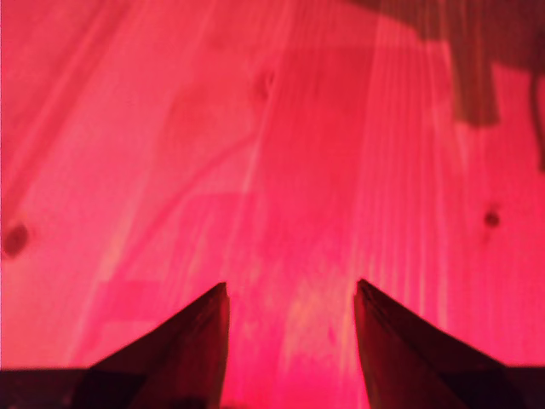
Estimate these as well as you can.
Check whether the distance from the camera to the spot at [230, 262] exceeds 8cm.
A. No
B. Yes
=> B
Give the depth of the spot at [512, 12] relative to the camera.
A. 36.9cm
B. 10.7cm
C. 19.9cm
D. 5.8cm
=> C
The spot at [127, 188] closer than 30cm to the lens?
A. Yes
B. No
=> A
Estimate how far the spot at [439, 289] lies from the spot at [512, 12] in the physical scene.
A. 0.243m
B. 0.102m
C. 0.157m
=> C
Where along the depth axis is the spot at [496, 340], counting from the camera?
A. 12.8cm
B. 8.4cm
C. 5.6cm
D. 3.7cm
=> A
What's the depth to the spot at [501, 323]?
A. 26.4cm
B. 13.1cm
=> B
